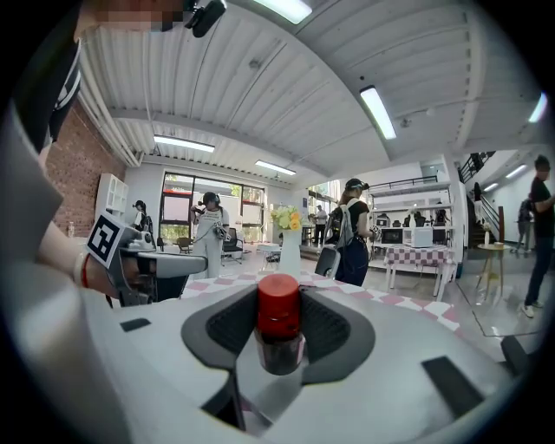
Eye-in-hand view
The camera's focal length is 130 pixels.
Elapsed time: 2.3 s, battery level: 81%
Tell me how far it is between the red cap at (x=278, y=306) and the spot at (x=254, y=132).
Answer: ~2.97 m
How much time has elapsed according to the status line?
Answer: 2.3 s
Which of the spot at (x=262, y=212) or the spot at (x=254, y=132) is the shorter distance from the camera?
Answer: the spot at (x=254, y=132)
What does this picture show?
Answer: A gripper holds a small clear container with a red top in a bright room where several people stand around tables with checkered cloths.
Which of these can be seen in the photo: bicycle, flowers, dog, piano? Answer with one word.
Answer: Flowers
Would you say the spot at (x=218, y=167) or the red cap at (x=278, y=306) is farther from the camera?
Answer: the spot at (x=218, y=167)
